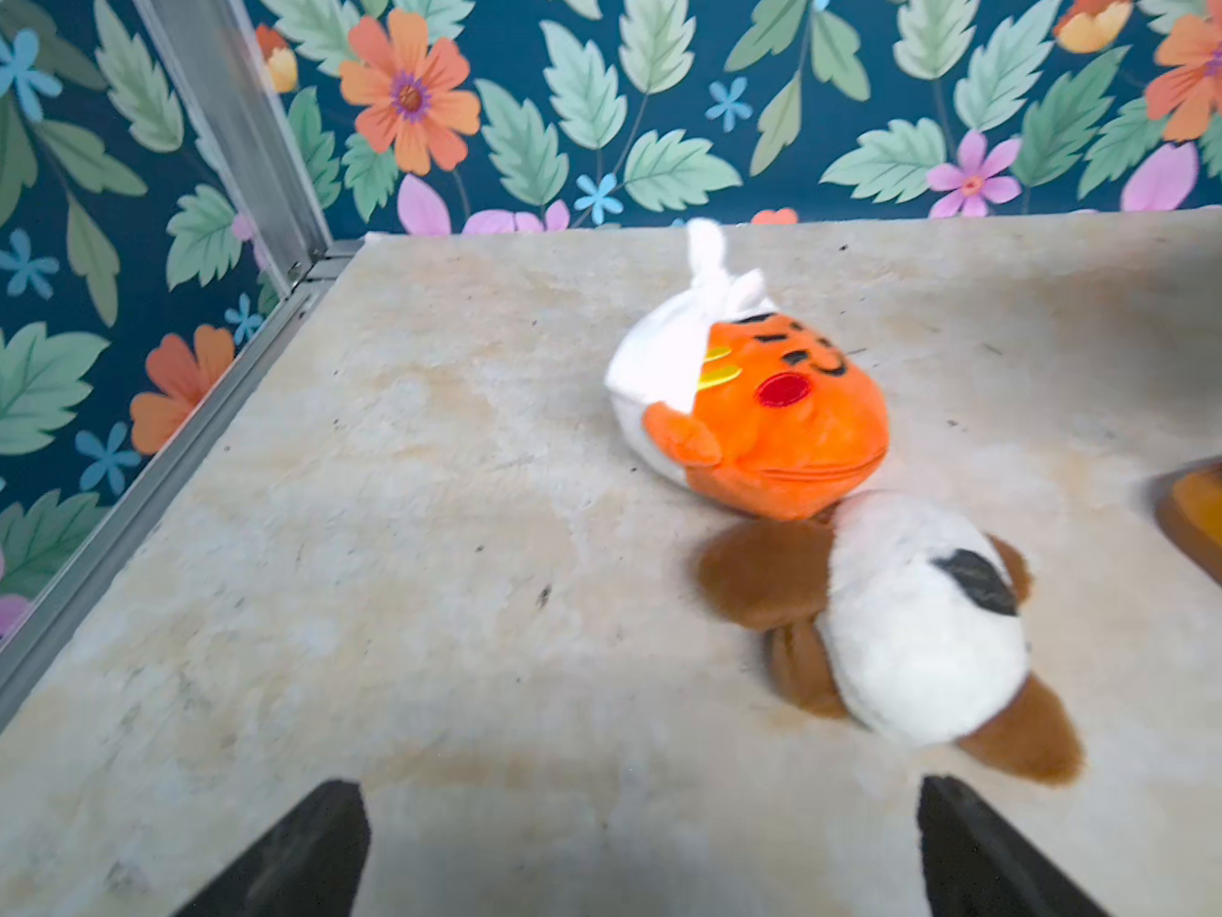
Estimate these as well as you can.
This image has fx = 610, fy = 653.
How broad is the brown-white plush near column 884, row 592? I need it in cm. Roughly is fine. Approx. 7 centimetres.
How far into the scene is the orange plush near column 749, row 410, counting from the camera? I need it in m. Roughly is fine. Approx. 0.20 metres.
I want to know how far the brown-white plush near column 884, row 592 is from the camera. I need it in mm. Approx. 175 millimetres.
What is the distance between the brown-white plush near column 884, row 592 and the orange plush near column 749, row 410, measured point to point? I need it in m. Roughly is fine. Approx. 0.07 metres.
